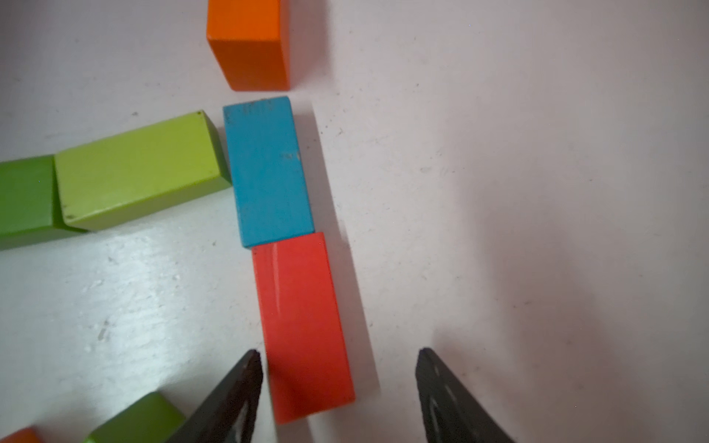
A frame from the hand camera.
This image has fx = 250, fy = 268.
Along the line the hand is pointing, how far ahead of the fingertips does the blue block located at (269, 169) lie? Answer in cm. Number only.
4.0
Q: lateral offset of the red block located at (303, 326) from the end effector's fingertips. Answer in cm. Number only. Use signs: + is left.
+1.6
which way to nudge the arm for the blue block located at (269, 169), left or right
left
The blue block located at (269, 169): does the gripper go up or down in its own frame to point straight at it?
up
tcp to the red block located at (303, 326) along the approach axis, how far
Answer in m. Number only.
0.005
